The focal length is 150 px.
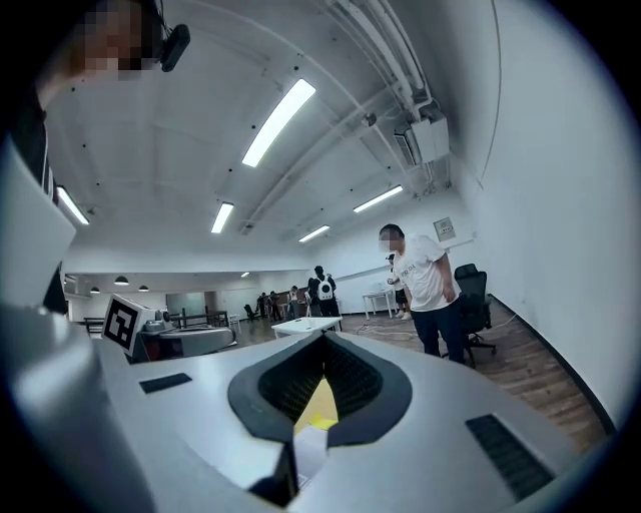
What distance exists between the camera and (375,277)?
4.804 m

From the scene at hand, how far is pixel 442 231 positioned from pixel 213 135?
17.825ft

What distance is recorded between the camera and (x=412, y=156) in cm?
207.0

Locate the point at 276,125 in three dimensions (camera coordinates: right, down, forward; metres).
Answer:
(-0.491, -1.399, 1.259)

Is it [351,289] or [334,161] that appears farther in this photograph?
[351,289]

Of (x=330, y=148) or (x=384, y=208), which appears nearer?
(x=330, y=148)

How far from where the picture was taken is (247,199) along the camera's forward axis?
3.425 meters

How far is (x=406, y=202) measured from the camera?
13.563 ft

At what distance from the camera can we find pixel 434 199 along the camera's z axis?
3.576 m

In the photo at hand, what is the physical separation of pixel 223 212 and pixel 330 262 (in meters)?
4.231

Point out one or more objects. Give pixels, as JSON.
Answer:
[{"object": "book", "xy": [310, 446]}]

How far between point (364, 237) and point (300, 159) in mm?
3361

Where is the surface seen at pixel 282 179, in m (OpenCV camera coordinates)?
(-0.831, -1.610, 2.840)

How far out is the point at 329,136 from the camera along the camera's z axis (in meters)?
2.069

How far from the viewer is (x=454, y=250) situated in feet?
10.755

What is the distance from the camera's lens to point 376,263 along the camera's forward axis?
477.4 centimetres

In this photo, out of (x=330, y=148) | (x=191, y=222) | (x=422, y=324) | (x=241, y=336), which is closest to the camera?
(x=422, y=324)

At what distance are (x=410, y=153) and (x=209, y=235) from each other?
5.307 meters
